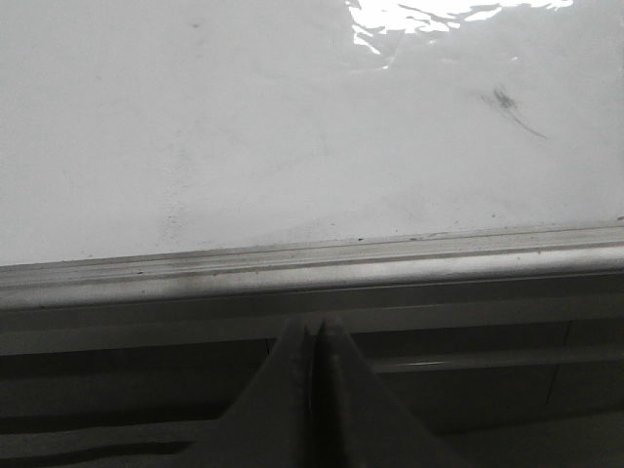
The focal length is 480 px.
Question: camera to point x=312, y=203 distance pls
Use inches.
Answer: 8.2 in.

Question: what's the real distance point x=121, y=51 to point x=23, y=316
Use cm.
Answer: 12.6 cm.

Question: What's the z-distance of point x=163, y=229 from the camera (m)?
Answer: 0.213 m.

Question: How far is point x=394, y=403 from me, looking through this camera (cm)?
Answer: 7.8 cm.

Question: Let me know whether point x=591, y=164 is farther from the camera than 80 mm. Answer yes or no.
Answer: Yes.

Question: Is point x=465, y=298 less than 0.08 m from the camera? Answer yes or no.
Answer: No.

